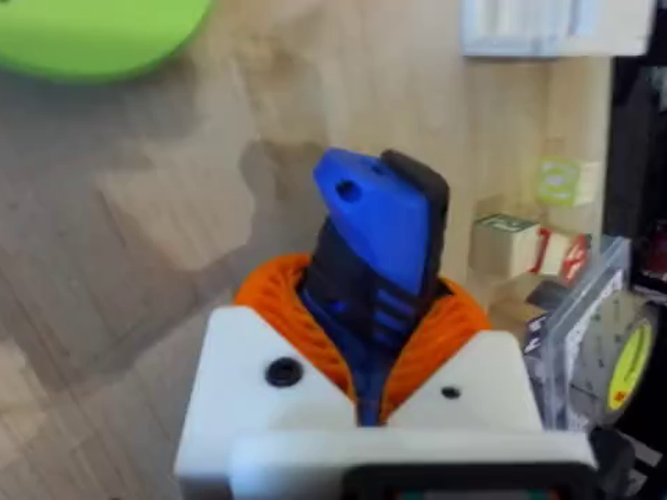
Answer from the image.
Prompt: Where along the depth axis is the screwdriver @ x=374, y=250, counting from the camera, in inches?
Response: 6.5 in

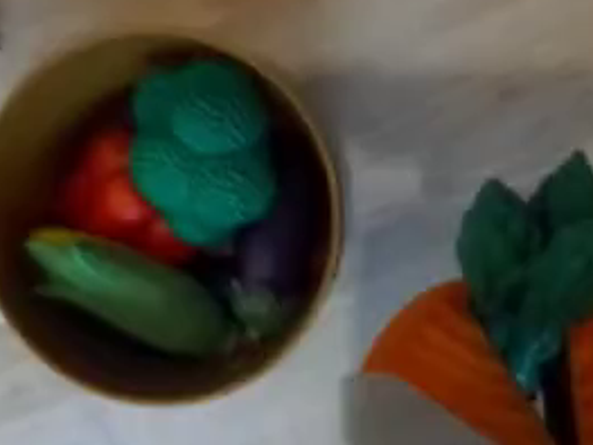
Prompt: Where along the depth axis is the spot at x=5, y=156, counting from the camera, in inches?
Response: 12.7 in

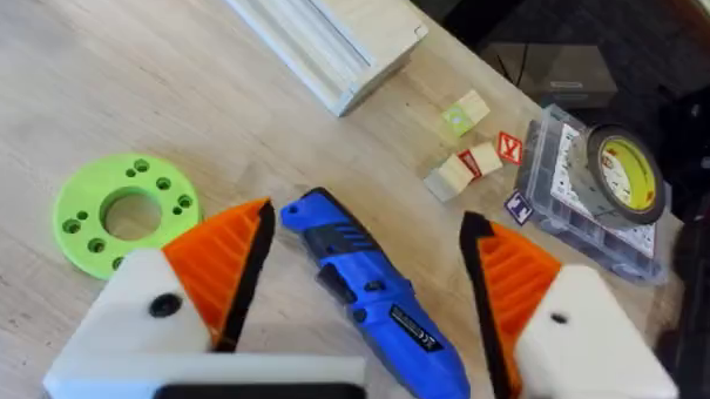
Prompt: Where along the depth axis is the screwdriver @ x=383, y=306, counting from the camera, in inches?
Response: 12.4 in

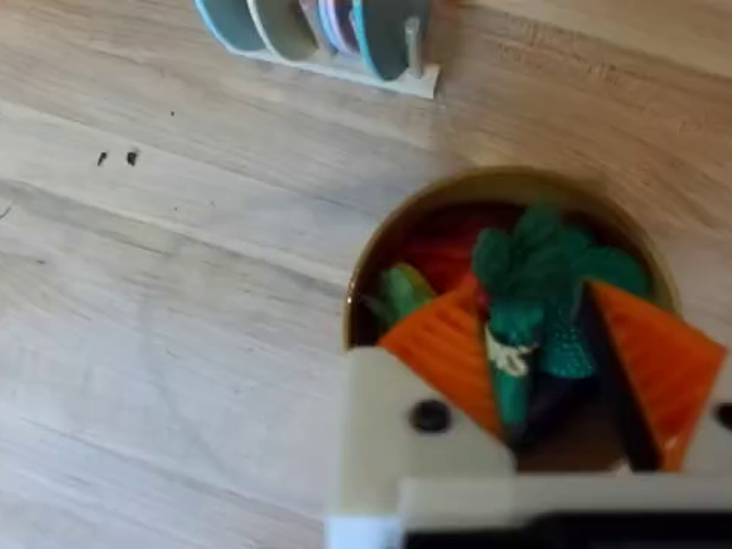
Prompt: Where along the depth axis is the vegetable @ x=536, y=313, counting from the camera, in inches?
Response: 8.7 in

